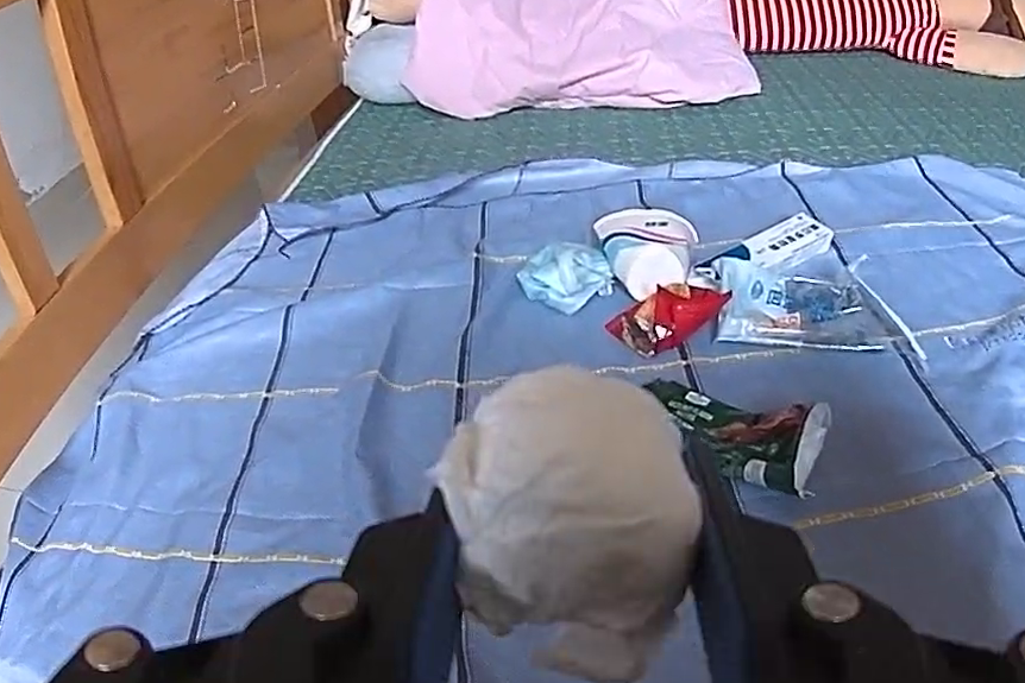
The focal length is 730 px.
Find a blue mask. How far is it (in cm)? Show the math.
Location: (565, 274)
Opposite edges: (527, 297), (604, 256)
Size in the image = √((604 − 527)² + (297 − 256)²) = 87 px
Actual size ≈ 7.2 cm
Distance = focal length × actual size ÷ size in the image = 730 × 7.2 ÷ 87 = 60.4 cm
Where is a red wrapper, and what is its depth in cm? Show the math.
Location: (666, 318)
Opposite edges: (626, 345), (716, 288)
Size in the image = √((716 − 626)² + (345 − 288)²) = 107 px
Actual size ≈ 8.0 cm
Distance = focal length × actual size ÷ size in the image = 730 × 8.0 ÷ 107 = 54.6 cm
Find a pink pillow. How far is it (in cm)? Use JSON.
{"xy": [583, 7], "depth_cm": 101.2}
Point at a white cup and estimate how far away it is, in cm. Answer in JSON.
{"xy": [648, 247], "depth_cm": 58.6}
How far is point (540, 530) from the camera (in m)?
0.091
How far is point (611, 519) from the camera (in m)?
0.092
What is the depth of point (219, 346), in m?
0.584
